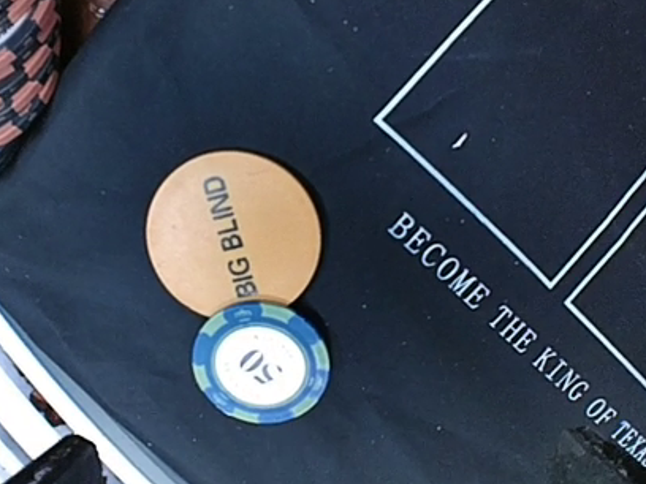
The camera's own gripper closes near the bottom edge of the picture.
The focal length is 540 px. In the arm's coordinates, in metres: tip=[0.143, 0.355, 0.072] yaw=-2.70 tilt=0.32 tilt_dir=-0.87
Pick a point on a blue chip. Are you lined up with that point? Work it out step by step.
Blue chip: pixel (260, 361)
Going straight down, the gripper lands at: (343, 355)
Gap right in the picture ≈ -0.023 m
Gap up in the picture ≈ 0.000 m
Picture right, in the arm's axes = (cos(yaw), sin(yaw)) = (cos(-2.70), sin(-2.70)) = (-0.904, -0.427)
Picture up, in the arm's axes = (-sin(yaw), cos(yaw)) = (0.427, -0.904)
Move = gap right × picture right + gap up × picture up = -0.023 × (-0.904, -0.427) + 0.000 × (0.427, -0.904) = (0.021, 0.010) m
Target = tip + move = (0.143, 0.355) + (0.021, 0.010) = (0.164, 0.365) m
Distance to move = √(0.021² + 0.010²) = 0.023 m
Lined up (within 0.02 m)? 0.023 ≥ 0.02, so no
